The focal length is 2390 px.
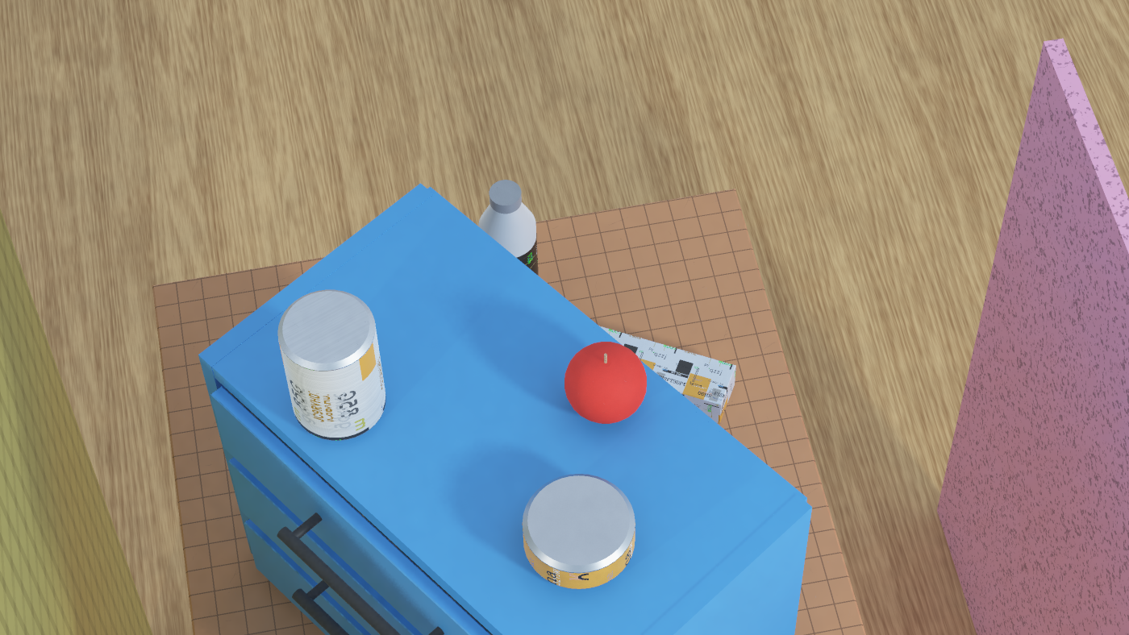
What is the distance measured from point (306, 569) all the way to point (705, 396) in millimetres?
432

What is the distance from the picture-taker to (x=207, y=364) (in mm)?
1923

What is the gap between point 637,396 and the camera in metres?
1.85

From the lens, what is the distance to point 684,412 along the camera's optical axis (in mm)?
1888

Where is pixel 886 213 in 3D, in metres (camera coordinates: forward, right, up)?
(3.392, 0.458, 0.148)

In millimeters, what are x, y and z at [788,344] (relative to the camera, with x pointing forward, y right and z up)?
(3271, 306, -37)

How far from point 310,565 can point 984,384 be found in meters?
1.14

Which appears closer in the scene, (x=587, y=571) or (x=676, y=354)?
(x=587, y=571)

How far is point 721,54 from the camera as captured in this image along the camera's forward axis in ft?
11.69

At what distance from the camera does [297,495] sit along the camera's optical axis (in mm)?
1921

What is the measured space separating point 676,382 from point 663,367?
0.02m

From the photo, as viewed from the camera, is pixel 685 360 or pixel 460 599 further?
pixel 685 360

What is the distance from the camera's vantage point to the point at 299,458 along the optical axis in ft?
6.21

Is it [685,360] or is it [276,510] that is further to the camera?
[685,360]

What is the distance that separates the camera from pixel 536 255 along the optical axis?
229.5cm

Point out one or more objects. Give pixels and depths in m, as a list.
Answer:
- can [578, 531]: 1.790 m

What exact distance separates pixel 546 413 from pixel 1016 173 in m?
0.82

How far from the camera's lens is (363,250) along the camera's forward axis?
78.01 inches
